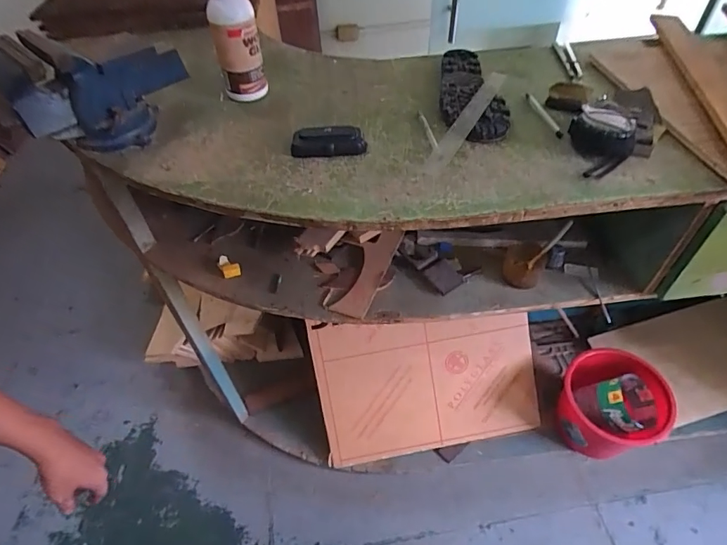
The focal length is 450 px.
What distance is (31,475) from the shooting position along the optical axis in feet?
4.507

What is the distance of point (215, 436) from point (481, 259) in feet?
3.544

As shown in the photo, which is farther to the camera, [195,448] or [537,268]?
[195,448]

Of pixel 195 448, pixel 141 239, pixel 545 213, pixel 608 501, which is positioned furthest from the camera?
pixel 195 448

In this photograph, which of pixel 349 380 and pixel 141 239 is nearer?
pixel 141 239

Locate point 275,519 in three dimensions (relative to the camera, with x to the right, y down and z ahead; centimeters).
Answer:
(-25.0, 69.9, 127.8)

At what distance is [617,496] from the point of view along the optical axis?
4.232 feet

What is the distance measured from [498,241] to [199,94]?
59.6cm

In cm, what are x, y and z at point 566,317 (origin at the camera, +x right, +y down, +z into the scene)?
(72.2, 15.9, 160.9)

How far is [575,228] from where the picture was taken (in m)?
0.792

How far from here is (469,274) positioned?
2.583 ft

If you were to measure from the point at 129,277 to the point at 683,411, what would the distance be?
209.6 centimetres

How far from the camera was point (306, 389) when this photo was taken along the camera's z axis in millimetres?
1481

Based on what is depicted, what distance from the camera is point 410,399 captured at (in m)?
1.324

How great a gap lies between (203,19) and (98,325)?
1.368 meters

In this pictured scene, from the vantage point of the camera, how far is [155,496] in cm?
133.8

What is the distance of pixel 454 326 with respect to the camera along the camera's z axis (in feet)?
4.216

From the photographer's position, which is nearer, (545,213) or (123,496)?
(545,213)

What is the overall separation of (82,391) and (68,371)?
0.305 ft

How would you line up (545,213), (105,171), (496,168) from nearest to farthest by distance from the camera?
(545,213) < (496,168) < (105,171)

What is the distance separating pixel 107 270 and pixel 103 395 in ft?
2.093

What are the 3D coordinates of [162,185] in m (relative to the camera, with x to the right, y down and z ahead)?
(-0.277, -0.120, 0.621)

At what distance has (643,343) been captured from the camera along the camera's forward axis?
151.1 cm
